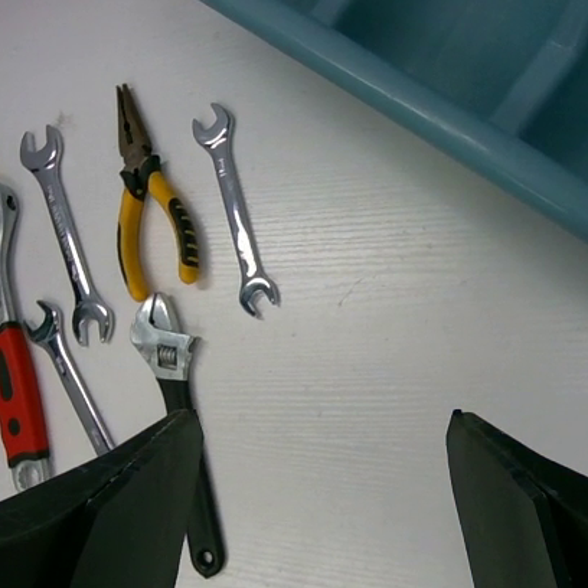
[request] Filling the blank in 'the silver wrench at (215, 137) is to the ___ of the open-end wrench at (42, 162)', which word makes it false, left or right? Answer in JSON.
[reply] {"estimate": "left"}
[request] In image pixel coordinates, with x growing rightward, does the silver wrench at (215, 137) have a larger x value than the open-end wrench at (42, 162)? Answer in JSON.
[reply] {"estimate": "yes"}
